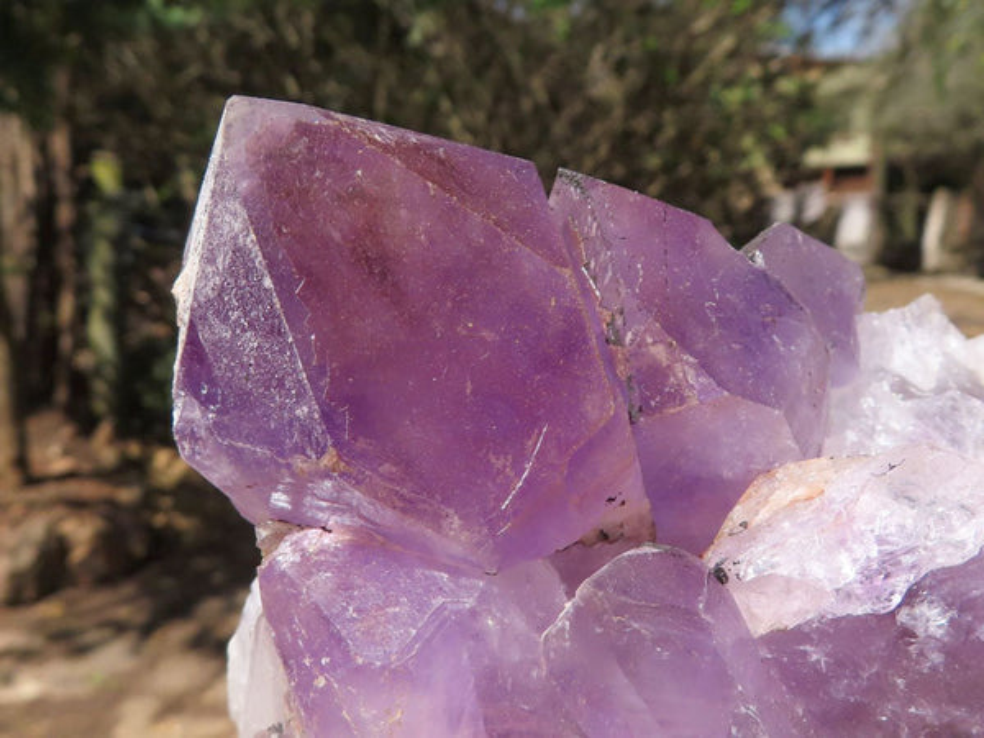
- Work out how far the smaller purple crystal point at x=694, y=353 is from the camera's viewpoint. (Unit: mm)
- 122 millimeters
